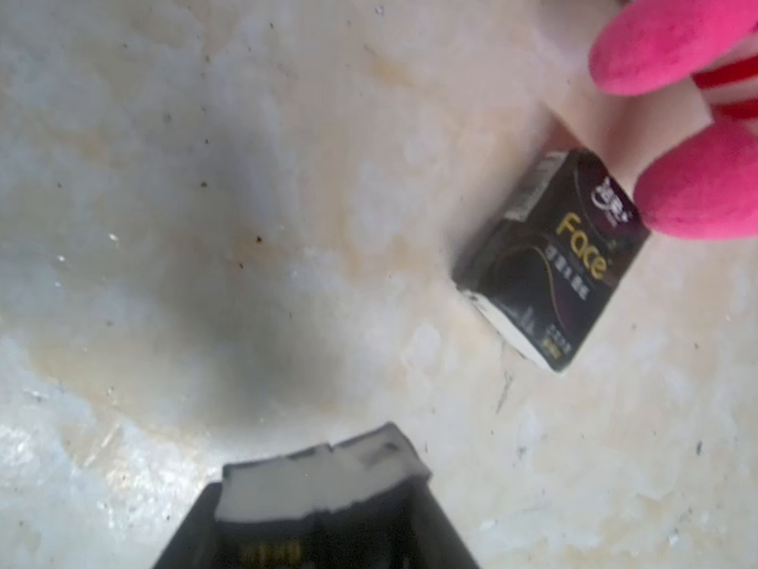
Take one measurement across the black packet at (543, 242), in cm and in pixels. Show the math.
Actual size ~ 4.7 cm
Endpoints: (503, 212), (612, 294)
Size in the image = sqrt((612 - 503)**2 + (294 - 212)**2) = 136 px
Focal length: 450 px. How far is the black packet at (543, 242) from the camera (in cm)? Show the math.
Distance = focal length * actual size / size in the image = 450 * 4.7 / 136 = 15.6 cm
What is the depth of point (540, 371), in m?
0.18
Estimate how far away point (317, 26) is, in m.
0.14
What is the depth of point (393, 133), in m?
0.15
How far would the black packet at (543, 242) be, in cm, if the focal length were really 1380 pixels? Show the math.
Distance = focal length * actual size / size in the image = 1380 * 4.7 / 136 = 47.7 cm
